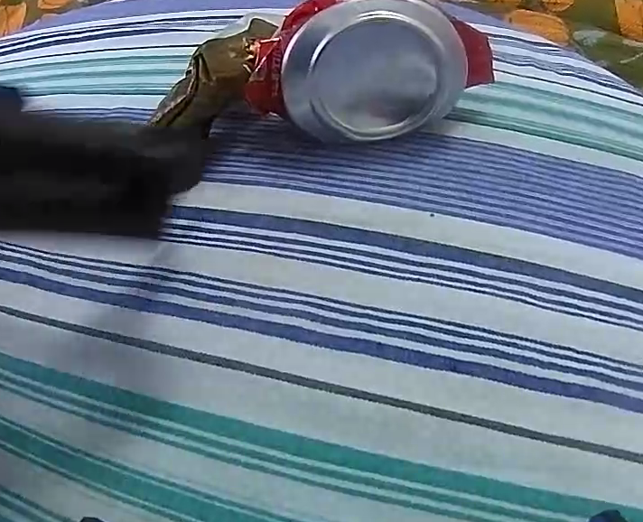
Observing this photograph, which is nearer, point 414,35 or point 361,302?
point 361,302

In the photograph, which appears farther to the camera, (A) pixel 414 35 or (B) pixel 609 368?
(A) pixel 414 35

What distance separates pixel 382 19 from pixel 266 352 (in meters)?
0.11

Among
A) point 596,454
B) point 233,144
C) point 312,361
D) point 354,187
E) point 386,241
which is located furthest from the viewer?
point 233,144

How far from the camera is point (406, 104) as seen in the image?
0.19 meters

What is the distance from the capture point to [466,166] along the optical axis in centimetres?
19.8

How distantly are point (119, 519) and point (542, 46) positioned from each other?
31.7 cm

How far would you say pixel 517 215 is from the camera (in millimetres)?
177

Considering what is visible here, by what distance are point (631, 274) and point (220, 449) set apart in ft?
0.44

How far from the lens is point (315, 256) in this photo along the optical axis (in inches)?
6.52

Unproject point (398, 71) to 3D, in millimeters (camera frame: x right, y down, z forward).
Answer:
(26, -66, 184)

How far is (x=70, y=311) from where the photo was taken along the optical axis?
0.16m

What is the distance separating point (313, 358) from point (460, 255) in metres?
0.06

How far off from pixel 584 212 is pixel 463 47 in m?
0.07

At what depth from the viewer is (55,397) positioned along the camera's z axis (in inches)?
5.25

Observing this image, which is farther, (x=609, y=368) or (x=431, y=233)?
(x=431, y=233)

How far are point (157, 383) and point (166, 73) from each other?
0.20 m

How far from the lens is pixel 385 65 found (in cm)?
18.3

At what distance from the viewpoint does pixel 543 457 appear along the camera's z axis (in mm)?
114

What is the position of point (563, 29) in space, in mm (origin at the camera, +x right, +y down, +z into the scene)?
(167, -175, 350)

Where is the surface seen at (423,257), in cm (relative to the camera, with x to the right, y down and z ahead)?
(3.0, -0.1, 16.3)

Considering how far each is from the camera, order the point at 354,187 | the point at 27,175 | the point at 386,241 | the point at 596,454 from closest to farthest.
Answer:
the point at 27,175 → the point at 596,454 → the point at 386,241 → the point at 354,187

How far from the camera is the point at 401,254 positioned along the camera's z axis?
0.16 meters
